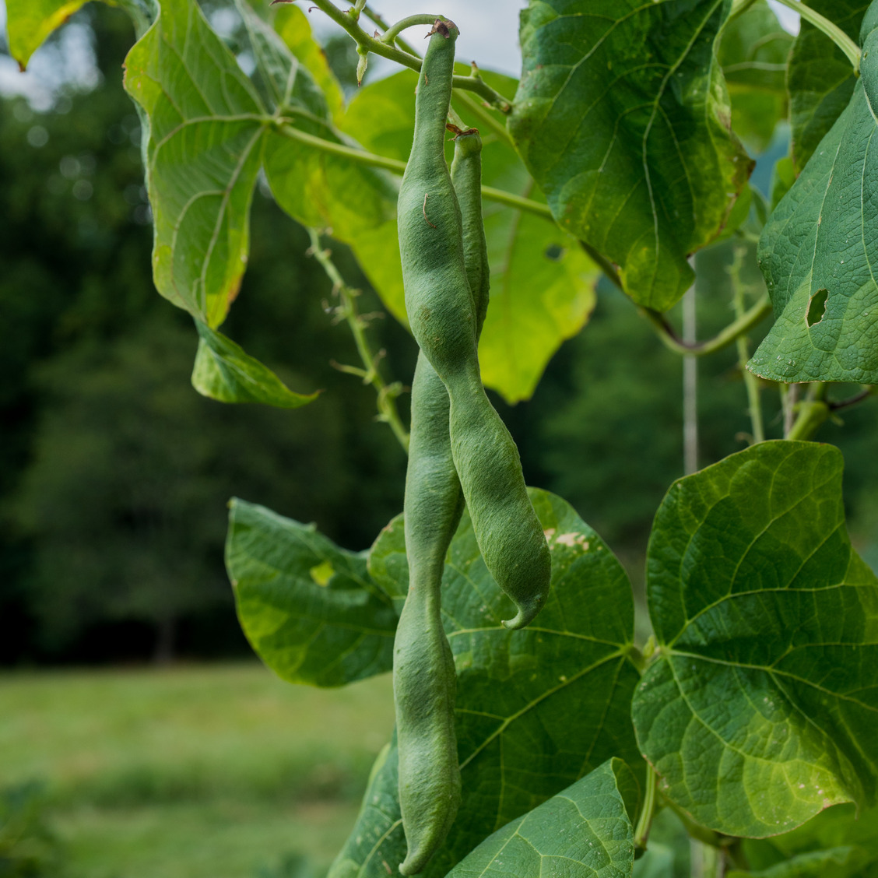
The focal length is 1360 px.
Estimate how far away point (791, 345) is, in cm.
33.6
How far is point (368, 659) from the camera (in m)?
0.45
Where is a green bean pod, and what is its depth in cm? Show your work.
Pixel: (459, 352)
Edges: (437, 27), (521, 624)
Size in the image = sqrt((521 - 437)**2 + (624 - 27)**2) = 603 px
Real size ~ 14.0 cm
Distance = focal length * real size / size in the image = 1360 * 14.0 / 603 = 31.6 cm
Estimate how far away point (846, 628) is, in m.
0.38
